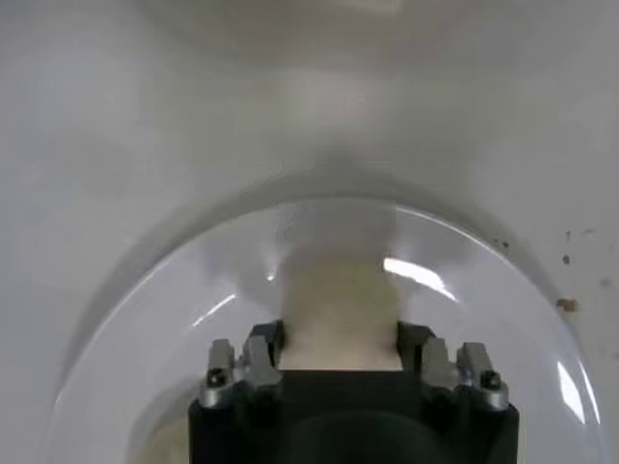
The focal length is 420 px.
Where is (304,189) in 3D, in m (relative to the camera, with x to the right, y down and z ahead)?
(-0.003, -0.026, 0.258)

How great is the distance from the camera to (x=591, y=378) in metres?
0.267

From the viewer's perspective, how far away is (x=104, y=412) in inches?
8.78

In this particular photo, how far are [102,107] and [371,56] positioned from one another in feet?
0.548

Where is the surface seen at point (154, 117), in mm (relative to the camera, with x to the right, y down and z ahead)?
(-93, -68, 252)

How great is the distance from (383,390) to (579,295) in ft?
0.629

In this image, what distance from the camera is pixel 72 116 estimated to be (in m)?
0.249

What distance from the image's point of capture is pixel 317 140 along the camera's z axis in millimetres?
260

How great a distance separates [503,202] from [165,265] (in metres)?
0.212

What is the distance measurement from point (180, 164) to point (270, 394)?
0.515ft

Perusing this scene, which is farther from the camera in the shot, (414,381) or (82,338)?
(82,338)

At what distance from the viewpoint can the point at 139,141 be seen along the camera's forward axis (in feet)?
0.823

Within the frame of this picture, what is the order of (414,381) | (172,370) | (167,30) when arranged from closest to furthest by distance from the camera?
(414,381) < (172,370) < (167,30)

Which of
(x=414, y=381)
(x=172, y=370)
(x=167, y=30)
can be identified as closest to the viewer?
(x=414, y=381)

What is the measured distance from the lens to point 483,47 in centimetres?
27.4

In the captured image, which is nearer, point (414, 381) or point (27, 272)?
point (414, 381)

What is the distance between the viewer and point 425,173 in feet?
0.872

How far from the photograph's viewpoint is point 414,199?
0.265 metres

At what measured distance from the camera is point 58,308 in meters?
0.242

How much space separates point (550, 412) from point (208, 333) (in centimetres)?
21.2

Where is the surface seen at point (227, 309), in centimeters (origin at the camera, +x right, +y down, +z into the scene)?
(-4.6, 4.4, 23.6)

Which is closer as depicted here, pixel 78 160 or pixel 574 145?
pixel 78 160

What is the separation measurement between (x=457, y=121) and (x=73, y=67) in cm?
23.8
